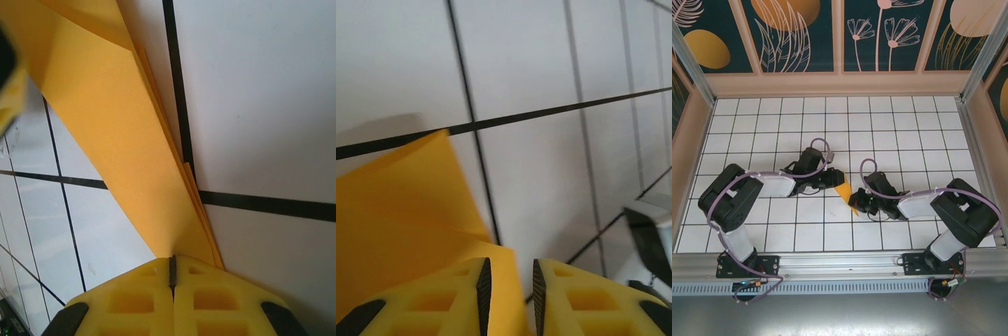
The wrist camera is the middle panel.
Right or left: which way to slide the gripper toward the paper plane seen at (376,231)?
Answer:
Should be left.
